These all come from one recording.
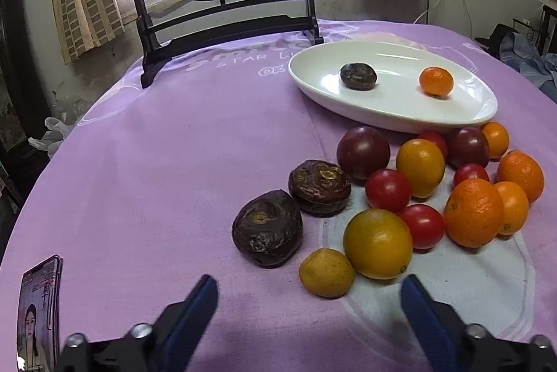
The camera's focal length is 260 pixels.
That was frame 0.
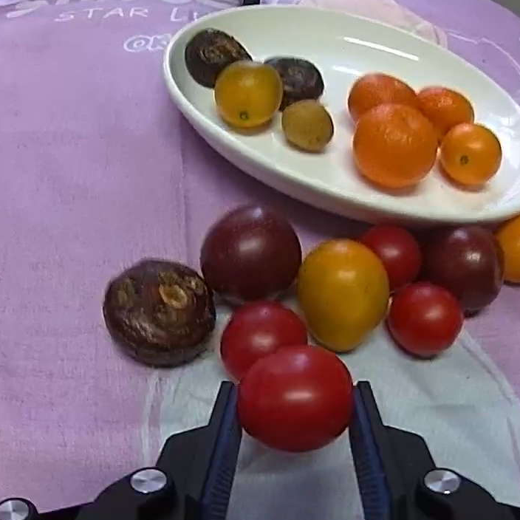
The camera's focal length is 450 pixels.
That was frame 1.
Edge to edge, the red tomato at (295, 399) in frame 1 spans 0.030 m.
